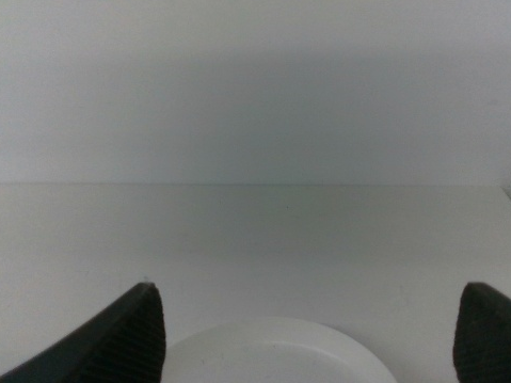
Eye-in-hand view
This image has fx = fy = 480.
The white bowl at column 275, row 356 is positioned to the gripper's left.
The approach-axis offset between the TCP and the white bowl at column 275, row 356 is 19.7 cm.
